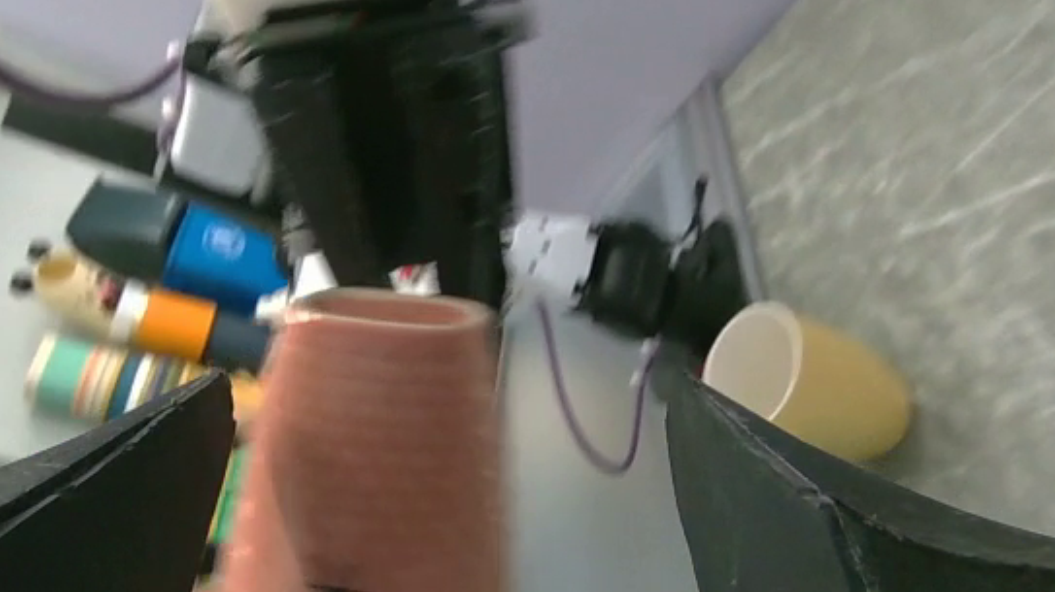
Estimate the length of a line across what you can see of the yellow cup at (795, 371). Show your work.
Real span ≈ 12.2 cm
Opposite edges: (722, 332), (907, 432)
Span in pixels = √((907 - 722)² + (432 - 332)²) = 210 px
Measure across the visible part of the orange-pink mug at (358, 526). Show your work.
Real span ≈ 5.5 cm
Opposite edges: (237, 512), (505, 545)
Span in pixels = √((505 - 237)² + (545 - 512)²) = 270 px
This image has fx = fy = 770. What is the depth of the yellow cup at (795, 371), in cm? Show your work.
Depth = focal length × real span / span in pixels = 770 × 12.2 / 210 = 44.7 cm
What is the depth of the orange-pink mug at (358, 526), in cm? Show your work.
Depth = focal length × real span / span in pixels = 770 × 5.5 / 270 = 15.7 cm
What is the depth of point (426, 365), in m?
0.15
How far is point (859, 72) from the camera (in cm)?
59.9
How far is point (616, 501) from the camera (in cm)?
72.3
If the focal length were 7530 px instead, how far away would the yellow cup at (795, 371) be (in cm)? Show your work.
Depth = focal length × real span / span in pixels = 7530 × 12.2 / 210 = 437.5 cm
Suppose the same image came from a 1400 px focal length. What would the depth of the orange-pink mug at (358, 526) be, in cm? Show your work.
Depth = focal length × real span / span in pixels = 1400 × 5.5 / 270 = 28.5 cm
